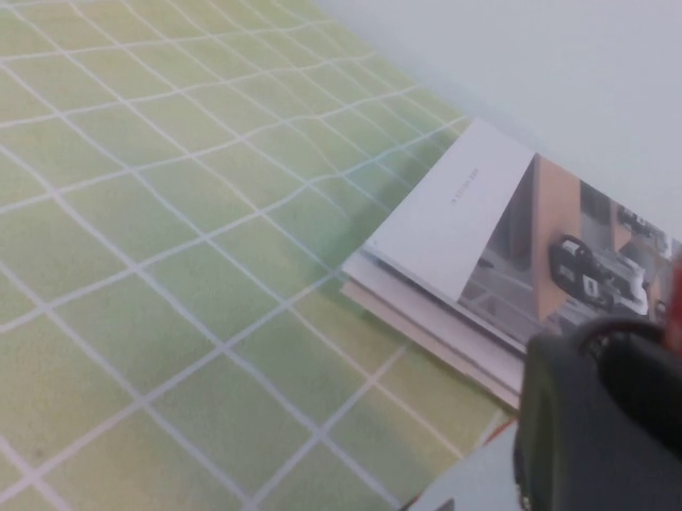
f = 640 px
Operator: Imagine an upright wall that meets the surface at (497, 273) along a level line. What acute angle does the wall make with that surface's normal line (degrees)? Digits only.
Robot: 0
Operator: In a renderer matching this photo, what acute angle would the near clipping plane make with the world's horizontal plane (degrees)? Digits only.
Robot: 55
